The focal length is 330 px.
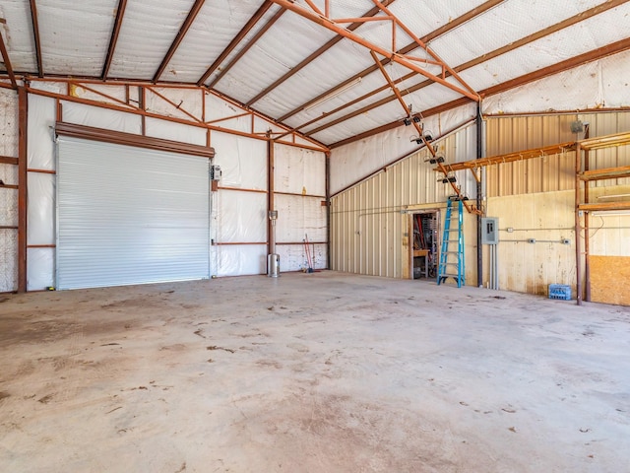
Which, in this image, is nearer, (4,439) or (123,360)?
(4,439)

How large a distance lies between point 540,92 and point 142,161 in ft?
29.7

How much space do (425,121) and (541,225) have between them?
390cm

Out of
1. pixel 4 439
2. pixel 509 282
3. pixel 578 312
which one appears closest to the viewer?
pixel 4 439

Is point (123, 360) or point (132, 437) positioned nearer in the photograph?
point (132, 437)

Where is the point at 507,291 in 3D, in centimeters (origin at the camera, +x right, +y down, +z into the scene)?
(414, 118, 719)

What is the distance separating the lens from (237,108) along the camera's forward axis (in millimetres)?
9867

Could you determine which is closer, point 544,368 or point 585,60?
point 544,368

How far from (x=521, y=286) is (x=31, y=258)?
10383mm

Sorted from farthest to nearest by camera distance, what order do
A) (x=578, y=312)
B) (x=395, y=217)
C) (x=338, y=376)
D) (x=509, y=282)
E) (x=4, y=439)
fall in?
(x=395, y=217) → (x=509, y=282) → (x=578, y=312) → (x=338, y=376) → (x=4, y=439)

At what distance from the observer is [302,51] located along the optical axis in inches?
280

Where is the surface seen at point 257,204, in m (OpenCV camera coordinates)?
(-1.77, -0.98, 10.26)

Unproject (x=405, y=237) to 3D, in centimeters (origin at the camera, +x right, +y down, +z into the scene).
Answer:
(253, 4, 937)

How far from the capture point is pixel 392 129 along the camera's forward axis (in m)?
9.69

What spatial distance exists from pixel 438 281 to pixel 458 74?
15.4ft

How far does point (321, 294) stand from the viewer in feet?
22.6

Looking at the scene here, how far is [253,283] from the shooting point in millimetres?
8492

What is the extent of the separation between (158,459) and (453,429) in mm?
1726

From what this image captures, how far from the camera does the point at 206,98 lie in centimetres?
928

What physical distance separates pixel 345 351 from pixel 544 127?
6269mm

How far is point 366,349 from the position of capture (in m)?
3.53

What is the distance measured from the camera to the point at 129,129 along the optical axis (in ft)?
26.9

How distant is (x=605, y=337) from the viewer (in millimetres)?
3951
